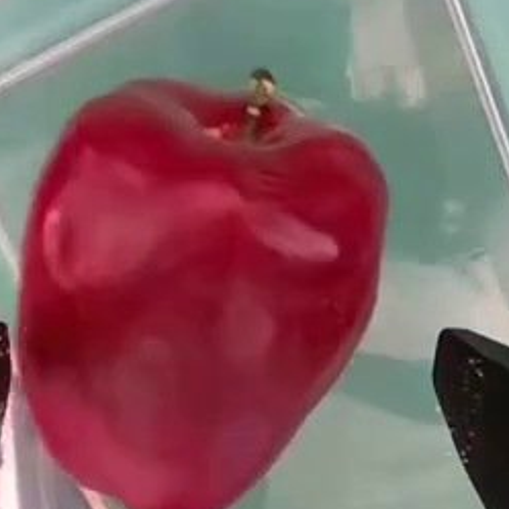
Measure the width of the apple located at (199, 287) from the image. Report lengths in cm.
6 cm or so.
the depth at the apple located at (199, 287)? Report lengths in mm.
Depth: 96 mm.
